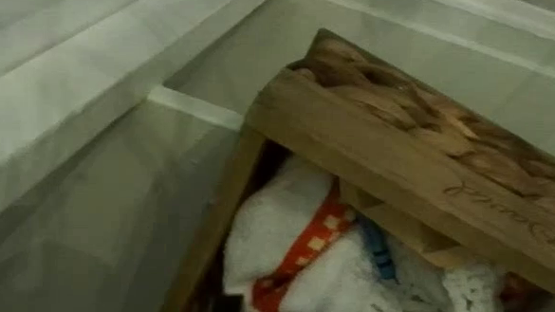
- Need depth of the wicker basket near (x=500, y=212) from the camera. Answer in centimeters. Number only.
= 29.2
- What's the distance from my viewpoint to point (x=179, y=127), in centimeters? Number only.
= 44.1
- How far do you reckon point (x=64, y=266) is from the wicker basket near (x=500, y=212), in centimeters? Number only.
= 35.0
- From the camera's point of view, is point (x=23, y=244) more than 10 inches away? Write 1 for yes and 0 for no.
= 1
